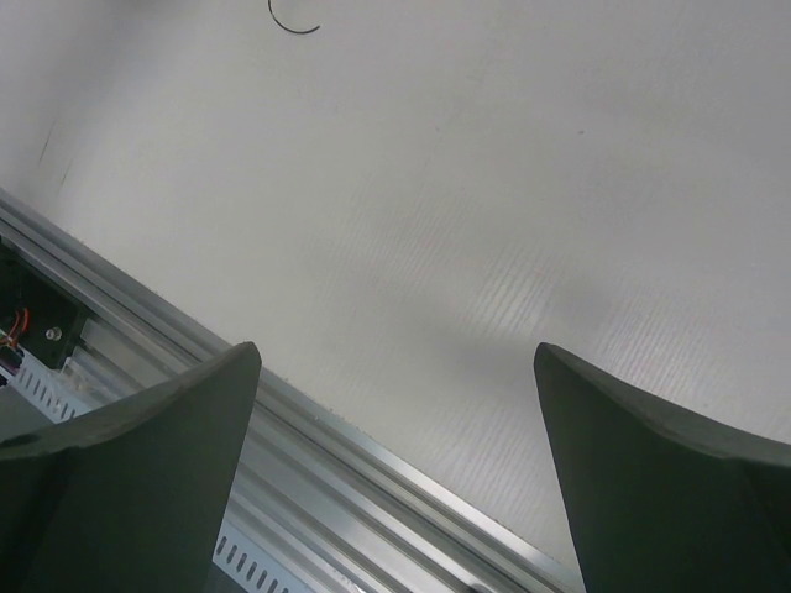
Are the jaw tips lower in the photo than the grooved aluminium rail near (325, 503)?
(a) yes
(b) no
(b)
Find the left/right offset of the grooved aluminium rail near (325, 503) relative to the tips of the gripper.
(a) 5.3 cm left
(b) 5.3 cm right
(a)
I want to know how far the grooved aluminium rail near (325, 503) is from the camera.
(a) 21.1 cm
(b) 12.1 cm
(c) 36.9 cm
(c)
